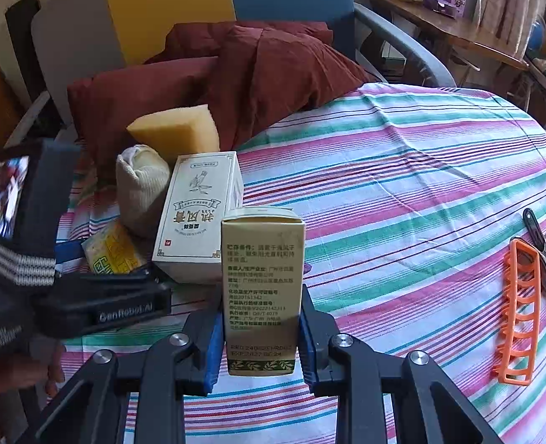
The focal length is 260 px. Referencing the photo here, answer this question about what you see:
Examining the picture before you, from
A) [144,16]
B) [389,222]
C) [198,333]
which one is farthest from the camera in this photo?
[144,16]

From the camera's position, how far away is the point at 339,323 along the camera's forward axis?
17.9 centimetres

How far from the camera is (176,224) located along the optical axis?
0.172m

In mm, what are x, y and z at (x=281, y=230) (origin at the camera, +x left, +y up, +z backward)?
(-3, -3, -95)

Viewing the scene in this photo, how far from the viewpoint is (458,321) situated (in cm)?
16.6

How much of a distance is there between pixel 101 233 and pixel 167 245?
98 mm

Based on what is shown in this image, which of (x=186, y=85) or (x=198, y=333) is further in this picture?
(x=186, y=85)

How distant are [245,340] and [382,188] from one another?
0.200 meters

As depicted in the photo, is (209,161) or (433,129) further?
(433,129)

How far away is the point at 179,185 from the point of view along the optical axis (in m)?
0.189

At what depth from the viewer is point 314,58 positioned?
251mm

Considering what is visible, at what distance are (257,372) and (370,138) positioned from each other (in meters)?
0.262

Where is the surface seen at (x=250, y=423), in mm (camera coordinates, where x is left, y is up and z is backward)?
(14, -145, -143)

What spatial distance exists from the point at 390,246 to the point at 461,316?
0.313 feet

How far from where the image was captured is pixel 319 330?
87 mm

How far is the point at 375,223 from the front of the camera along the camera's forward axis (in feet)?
0.720

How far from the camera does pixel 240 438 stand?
136mm

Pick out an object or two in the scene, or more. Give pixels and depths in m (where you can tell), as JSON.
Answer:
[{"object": "orange plastic rack", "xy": [517, 310]}, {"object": "small tan box", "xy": [260, 265], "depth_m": 0.094}, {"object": "maroon cushion", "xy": [243, 72], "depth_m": 0.229}]
